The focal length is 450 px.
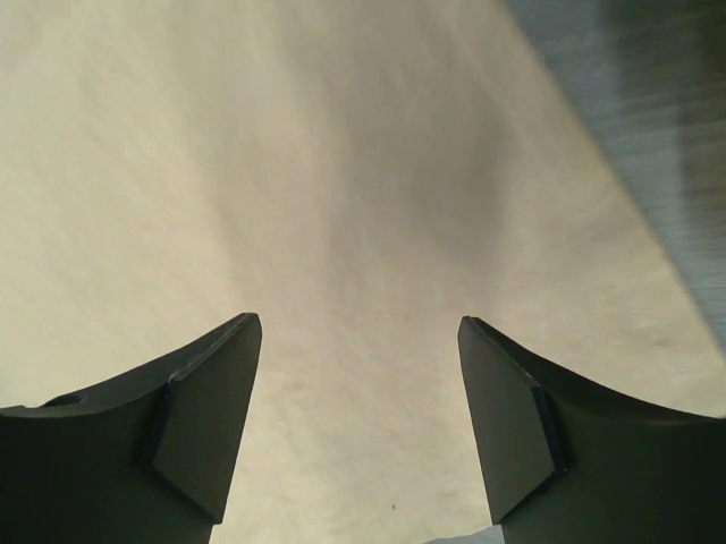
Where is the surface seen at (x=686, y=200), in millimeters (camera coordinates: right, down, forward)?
(120, -27, 164)

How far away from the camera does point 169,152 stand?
0.226 metres

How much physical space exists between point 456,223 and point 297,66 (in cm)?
9.8

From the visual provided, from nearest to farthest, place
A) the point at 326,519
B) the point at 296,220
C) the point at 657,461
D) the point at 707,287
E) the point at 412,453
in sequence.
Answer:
1. the point at 657,461
2. the point at 707,287
3. the point at 296,220
4. the point at 412,453
5. the point at 326,519

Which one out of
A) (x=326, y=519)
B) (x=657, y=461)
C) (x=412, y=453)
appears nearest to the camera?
(x=657, y=461)

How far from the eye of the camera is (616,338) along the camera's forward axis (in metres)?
0.186

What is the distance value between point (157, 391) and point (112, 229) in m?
0.208

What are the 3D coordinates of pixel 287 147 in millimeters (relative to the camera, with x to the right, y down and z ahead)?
(-36, -57, 206)

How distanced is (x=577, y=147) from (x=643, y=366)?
0.096 metres

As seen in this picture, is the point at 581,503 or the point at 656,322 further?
the point at 656,322

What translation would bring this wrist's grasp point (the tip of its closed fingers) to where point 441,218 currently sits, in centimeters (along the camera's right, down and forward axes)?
(3.6, -4.1, 4.5)

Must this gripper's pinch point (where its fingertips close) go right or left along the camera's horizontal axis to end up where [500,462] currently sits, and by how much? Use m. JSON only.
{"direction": "right", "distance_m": 0.035}

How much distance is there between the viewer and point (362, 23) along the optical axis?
0.180m

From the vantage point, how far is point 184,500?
89mm

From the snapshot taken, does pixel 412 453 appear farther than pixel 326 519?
No

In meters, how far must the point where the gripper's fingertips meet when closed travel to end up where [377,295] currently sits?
0.066

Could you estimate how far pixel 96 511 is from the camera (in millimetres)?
65

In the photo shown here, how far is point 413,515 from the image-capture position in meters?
0.248

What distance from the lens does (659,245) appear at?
171 mm

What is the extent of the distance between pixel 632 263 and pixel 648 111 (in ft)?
0.188

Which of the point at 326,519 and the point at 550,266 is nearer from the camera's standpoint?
the point at 550,266

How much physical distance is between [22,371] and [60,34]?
23.6 cm

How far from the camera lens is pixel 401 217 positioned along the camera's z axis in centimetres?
19.9

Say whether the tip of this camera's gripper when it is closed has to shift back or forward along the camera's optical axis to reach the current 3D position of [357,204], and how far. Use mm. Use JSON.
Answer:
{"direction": "forward", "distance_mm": 55}

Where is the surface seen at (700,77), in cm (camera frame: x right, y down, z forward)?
(11.6, -6.7, 15.2)

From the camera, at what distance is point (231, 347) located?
4.62 inches

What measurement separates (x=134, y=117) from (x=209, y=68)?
52 millimetres
